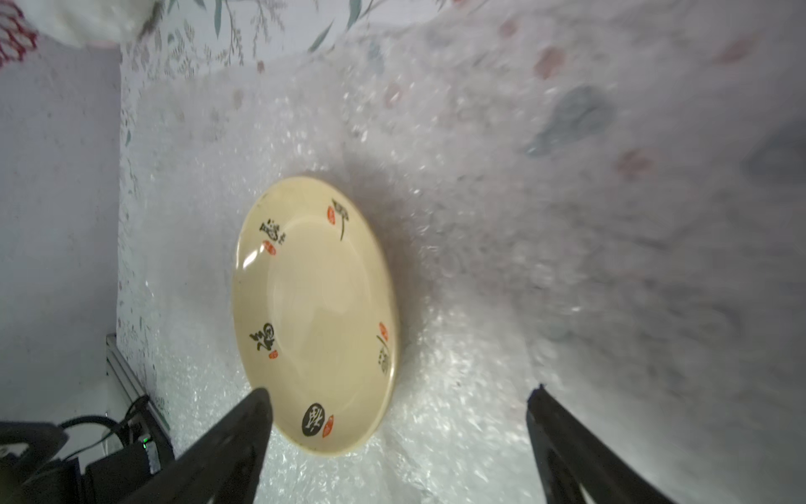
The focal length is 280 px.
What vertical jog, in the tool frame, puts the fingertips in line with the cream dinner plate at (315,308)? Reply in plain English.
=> The TCP, moving up or down in the gripper's own frame to center on the cream dinner plate at (315,308), needs to go 2.9 centimeters down.
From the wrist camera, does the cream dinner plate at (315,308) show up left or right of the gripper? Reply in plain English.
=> For alignment with the cream dinner plate, the direction of travel is left.
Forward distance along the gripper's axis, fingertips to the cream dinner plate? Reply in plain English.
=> Ignoring sideways offset, the cream dinner plate is ahead of the fingertips along the tool axis by 8.7 centimeters.
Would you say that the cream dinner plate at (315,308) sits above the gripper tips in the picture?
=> Yes.
